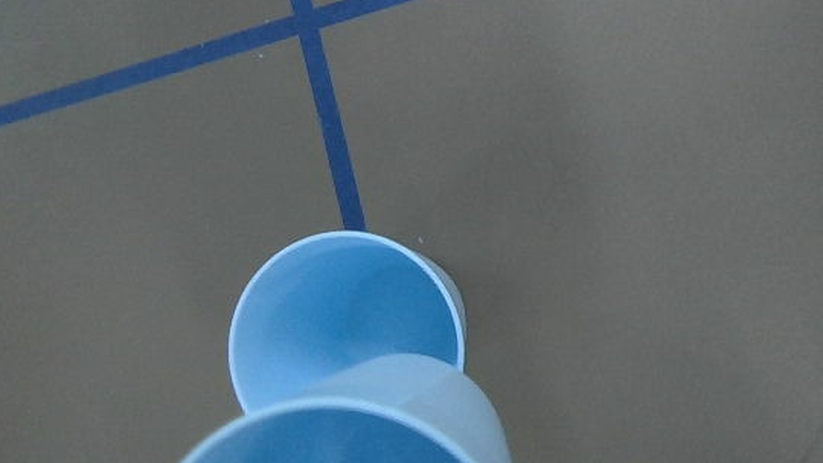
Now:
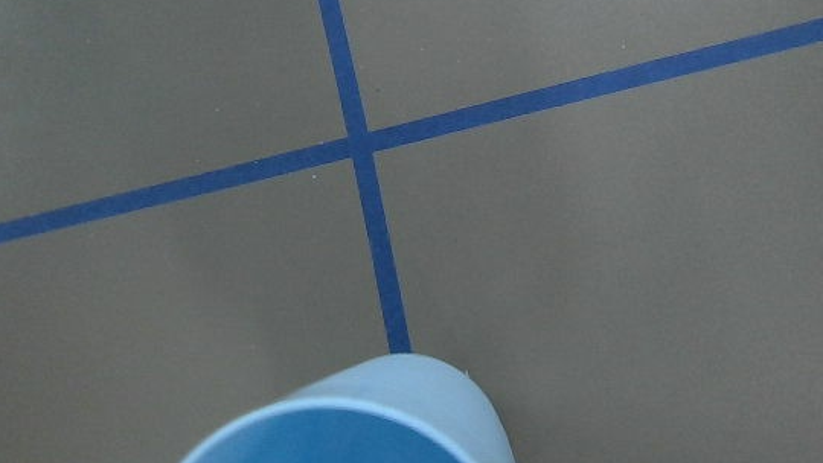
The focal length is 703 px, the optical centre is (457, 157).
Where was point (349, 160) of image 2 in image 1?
[296, 38]
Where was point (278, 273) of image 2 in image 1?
[228, 155]
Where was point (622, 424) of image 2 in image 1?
[577, 283]
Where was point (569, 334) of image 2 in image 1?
[522, 198]
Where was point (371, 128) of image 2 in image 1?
[317, 4]
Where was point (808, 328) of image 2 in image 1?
[762, 178]
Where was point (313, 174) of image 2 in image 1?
[260, 54]
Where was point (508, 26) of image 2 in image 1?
out of view
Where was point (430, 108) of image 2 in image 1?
out of view
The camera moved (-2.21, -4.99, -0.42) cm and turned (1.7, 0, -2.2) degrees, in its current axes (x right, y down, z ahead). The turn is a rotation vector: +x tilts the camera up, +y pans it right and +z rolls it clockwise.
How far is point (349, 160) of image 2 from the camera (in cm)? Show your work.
Same point in image 1: (296, 38)
Lens distortion: small
Corrected for the turn = (296, 38) rotated by (-1.7, 0, 2.2) degrees = (301, 53)
Disparity in y = 53 - 160 = -107 px
Pixels from centre = 53 - 157 = -104 px
Depth = (focal length * move down - pixels from centre * move ahead) / disparity = (703 * (-4.99) - (-104) * (-0.42)) / (-107) = (-3507.97 - 43.68) / (-107) = -3551.65 / (-107) = 33.2 cm
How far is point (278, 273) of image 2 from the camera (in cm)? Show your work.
Same point in image 1: (228, 155)
Lens distortion: small
Corrected for the turn = (228, 155) rotated by (-1.7, 0, 2.2) degrees = (228, 167)
Disparity in y = 167 - 273 = -106 px
Pixels from centre = 167 - 157 = 10 px
Depth = (focal length * move down - pixels from centre * move ahead) / disparity = (703 * (-4.99) - 10 * (-0.42)) / (-106) = (-3507.97 - (-4.2)) / (-106) = -3503.77 / (-106) = 33.1 cm
